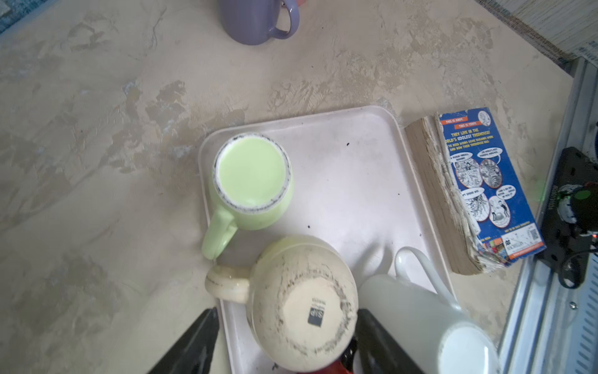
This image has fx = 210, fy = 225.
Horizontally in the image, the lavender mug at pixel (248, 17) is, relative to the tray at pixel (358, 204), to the left.
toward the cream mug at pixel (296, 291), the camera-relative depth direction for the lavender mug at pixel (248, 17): closer
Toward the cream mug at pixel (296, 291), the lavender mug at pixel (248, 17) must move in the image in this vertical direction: down.
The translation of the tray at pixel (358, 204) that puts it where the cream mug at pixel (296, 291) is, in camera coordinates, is 8.6 centimetres to the left, 4.8 centimetres down and 11.6 centimetres back.
